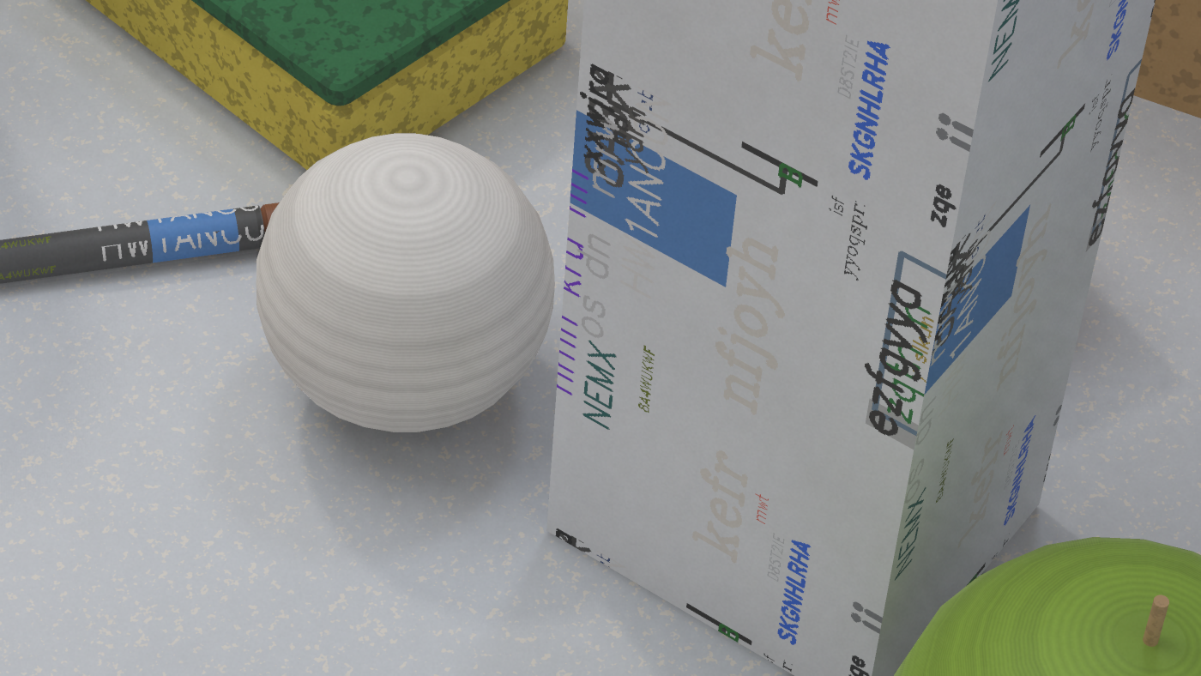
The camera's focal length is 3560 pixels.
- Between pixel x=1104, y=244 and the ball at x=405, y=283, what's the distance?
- 16.4 cm.
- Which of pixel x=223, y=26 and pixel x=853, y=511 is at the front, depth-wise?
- Pixel x=853, y=511.
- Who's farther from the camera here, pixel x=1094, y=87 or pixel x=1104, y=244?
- Pixel x=1104, y=244.
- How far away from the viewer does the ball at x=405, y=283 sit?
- 64.7 cm.
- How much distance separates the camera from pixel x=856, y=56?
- 54.2 cm.
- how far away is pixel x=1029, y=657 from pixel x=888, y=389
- 5.0 cm.
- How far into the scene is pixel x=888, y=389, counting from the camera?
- 58.6 cm.
